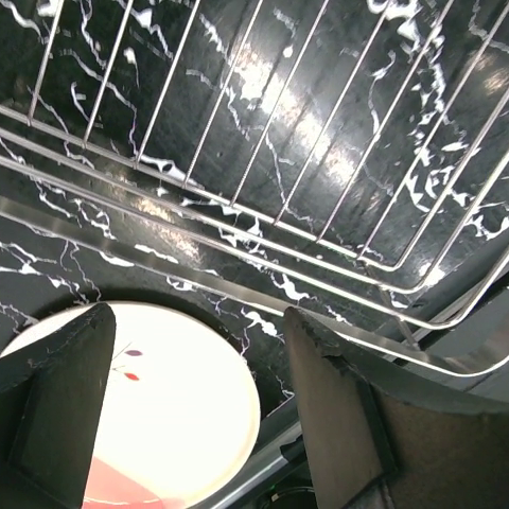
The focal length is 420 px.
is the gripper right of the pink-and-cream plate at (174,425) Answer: yes
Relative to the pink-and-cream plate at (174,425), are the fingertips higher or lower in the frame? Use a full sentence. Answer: In the frame, the fingertips appear higher than the pink-and-cream plate at (174,425).
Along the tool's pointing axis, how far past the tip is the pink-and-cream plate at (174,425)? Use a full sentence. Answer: Depth-wise, along the approach, the pink-and-cream plate at (174,425) lies in front of the fingers by 0.029 meters.
